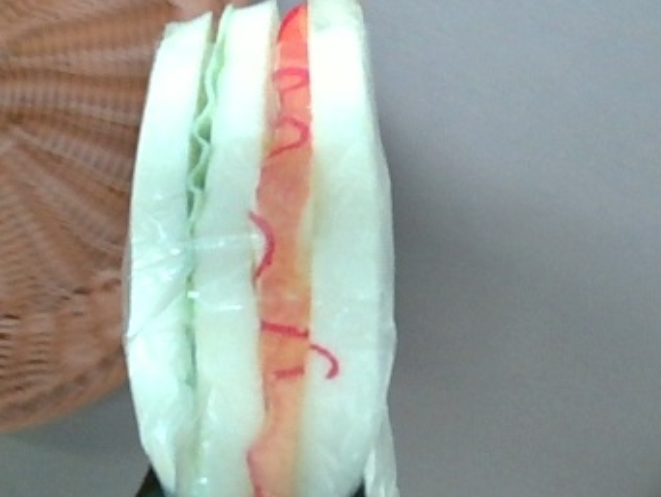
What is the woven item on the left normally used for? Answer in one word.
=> Holding
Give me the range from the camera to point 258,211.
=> About 13.1 cm.
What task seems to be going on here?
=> Picking up or moving a sandwich
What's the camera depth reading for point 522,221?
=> About 33.7 cm.
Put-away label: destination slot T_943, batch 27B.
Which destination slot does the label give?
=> The label gives destination slot T_943.
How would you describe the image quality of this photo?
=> Slightly blurry and overexposed
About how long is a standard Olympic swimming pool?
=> 50 metres
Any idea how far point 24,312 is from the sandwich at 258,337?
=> About 25.4 cm.
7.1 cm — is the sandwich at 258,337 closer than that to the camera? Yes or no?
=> No.
